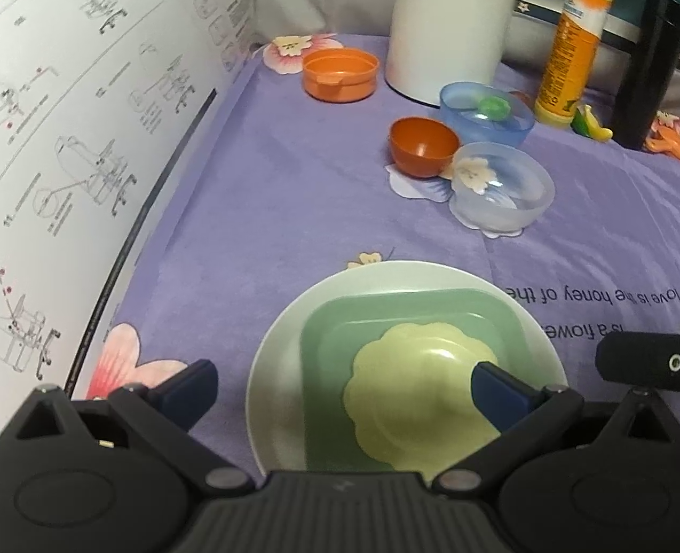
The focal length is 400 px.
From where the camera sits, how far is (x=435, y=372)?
0.221m

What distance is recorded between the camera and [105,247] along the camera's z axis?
0.290m

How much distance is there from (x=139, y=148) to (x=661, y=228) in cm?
54.1

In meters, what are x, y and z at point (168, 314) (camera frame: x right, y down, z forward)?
(-0.121, 0.027, 0.260)

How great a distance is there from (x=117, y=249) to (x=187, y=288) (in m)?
0.092

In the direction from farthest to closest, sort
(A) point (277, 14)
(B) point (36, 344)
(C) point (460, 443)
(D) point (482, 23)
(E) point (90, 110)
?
1. (A) point (277, 14)
2. (D) point (482, 23)
3. (E) point (90, 110)
4. (B) point (36, 344)
5. (C) point (460, 443)

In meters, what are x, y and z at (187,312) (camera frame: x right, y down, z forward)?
(-0.106, 0.026, 0.262)

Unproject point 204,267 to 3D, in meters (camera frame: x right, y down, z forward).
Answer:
(-0.100, -0.006, 0.282)

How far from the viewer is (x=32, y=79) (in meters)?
0.213

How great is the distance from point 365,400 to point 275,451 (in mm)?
56

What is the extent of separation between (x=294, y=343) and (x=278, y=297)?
2.04 inches

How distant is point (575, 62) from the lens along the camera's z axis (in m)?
0.348

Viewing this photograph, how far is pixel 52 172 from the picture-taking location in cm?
24.0

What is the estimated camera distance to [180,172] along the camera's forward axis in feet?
1.207

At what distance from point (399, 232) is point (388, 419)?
0.502ft

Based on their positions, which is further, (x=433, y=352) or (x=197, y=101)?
(x=197, y=101)

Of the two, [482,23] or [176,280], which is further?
[482,23]

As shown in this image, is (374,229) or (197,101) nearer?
(374,229)

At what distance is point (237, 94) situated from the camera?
0.413m

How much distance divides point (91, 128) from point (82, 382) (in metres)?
0.207

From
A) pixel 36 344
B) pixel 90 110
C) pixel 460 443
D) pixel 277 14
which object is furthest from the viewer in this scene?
pixel 277 14

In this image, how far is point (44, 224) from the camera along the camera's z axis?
236 mm

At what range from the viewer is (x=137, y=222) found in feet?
1.062
